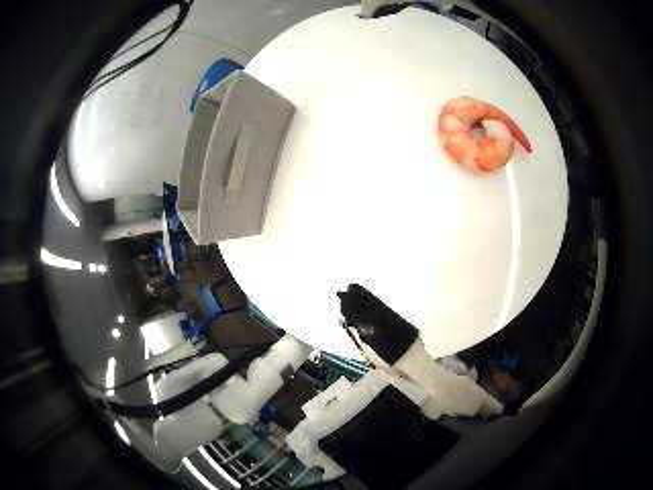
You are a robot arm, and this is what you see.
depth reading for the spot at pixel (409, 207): 20.5 cm
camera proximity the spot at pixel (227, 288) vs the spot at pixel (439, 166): The spot at pixel (439, 166)
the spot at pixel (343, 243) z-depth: 26.9 cm
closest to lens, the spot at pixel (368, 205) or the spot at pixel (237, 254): The spot at pixel (368, 205)
